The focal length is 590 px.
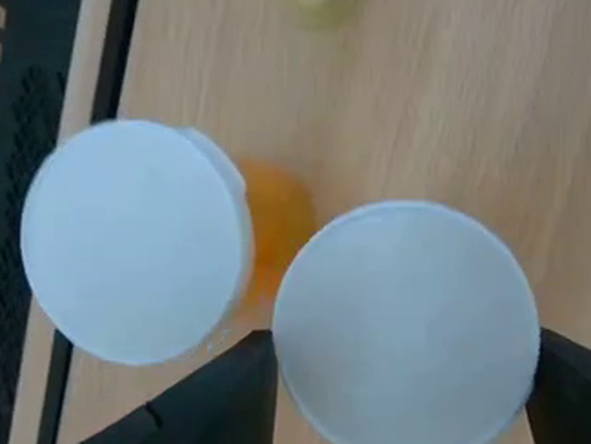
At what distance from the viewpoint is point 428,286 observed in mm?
91

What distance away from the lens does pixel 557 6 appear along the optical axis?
148 mm

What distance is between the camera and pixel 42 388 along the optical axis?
0.748ft

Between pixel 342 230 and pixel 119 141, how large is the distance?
4.4cm

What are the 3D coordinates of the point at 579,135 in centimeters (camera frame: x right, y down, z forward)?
(7.3, -2.2, 14.7)

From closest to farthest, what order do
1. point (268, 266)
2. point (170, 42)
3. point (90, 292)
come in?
point (90, 292) → point (268, 266) → point (170, 42)

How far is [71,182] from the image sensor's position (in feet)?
0.360

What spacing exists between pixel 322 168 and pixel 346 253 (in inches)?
2.96

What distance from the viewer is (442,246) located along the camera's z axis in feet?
0.296

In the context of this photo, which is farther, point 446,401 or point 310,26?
point 310,26

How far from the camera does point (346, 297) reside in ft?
0.307

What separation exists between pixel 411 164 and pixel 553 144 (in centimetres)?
3.7

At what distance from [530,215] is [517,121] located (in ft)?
0.082

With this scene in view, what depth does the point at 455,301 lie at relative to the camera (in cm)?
9.0

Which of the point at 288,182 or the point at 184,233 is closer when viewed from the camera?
the point at 184,233

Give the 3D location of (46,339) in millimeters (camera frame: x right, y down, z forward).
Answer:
(-93, 44, 227)

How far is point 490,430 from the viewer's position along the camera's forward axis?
0.289 ft

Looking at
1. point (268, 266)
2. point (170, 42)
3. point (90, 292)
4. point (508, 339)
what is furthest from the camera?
point (170, 42)

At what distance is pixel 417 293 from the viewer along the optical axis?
3.58 inches

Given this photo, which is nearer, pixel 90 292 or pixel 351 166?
pixel 90 292

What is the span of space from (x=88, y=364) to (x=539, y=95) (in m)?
0.154

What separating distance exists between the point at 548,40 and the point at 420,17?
0.034 m

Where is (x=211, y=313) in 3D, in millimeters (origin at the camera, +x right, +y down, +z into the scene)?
(-14, 16, 105)
